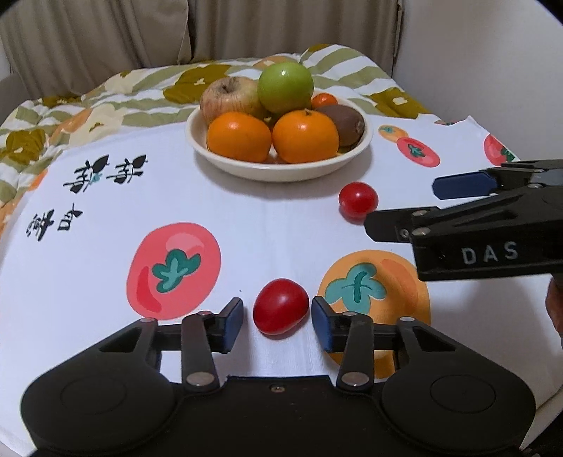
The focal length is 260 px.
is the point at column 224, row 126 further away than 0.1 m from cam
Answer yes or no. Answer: Yes
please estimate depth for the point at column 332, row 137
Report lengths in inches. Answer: Roughly 8.6 in.
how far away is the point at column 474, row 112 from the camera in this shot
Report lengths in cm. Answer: The depth is 66.8 cm.
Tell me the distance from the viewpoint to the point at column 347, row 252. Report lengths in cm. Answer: Depth: 19.6 cm.
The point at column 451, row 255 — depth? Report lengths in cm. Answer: Somewhere near 8.5 cm.
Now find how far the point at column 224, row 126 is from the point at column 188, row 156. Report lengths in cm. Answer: About 8.4 cm apart.
